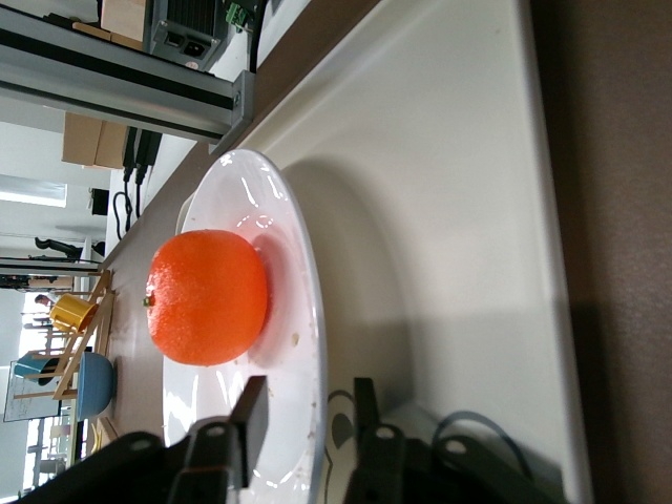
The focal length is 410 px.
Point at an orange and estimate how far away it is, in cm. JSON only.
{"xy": [207, 297], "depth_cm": 19.5}
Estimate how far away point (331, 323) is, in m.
0.19
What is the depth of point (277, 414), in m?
0.21
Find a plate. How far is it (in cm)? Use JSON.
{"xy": [278, 231], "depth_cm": 21.3}
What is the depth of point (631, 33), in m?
0.10
